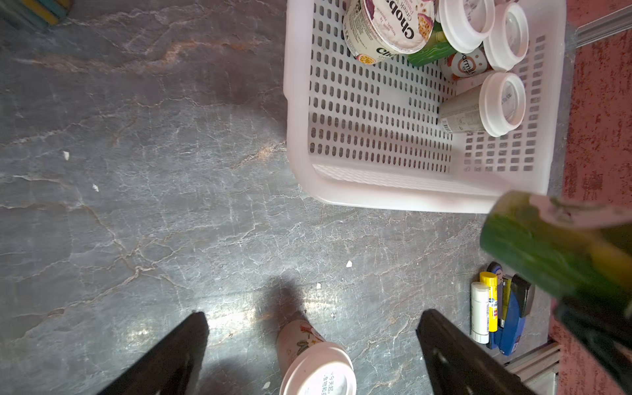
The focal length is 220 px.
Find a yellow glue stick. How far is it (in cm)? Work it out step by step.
Pixel: (488, 277)
Edge pixels: (487, 272), (495, 331)
Apparent size = √((495 - 487)² + (331 - 272)²) = 60 px
Real size ≈ 10.1 cm
Depth = focal length · real size / apparent size = 220 · 10.1 / 60 = 37.0 cm
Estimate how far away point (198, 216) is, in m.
0.21
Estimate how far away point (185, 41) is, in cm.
20.3
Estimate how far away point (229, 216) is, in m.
0.23
